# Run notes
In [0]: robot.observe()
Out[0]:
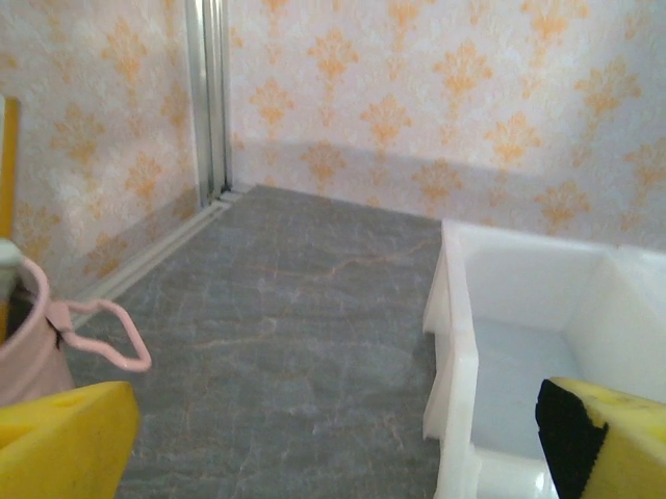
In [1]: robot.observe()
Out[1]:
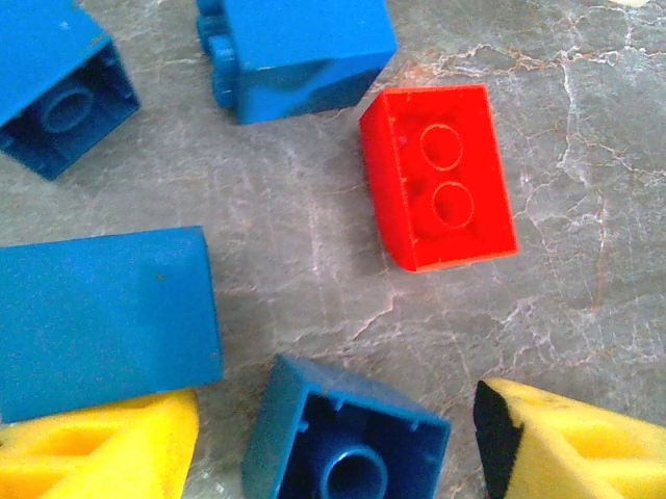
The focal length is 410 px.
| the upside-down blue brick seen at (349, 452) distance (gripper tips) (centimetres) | 1.5 |
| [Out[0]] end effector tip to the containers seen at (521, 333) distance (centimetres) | 26.3 |
